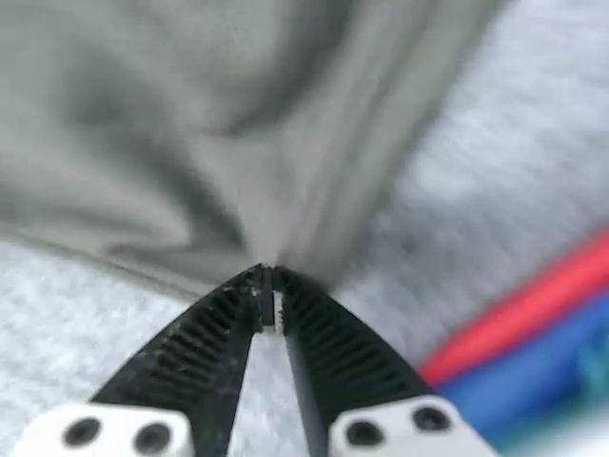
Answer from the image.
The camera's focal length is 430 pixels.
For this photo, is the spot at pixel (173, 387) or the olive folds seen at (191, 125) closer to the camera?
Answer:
the spot at pixel (173, 387)
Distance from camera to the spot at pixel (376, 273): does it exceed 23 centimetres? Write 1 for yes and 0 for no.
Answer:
0
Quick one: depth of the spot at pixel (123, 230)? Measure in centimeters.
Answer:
roughly 15.0 centimetres
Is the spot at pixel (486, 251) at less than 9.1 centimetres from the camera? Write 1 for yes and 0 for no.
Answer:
0
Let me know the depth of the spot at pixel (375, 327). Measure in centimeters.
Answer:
roughly 16.3 centimetres
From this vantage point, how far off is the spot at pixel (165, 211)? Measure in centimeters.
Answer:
roughly 14.6 centimetres
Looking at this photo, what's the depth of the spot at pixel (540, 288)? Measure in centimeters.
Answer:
roughly 13.9 centimetres
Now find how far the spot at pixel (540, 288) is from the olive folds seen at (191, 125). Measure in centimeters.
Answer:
roughly 12.3 centimetres
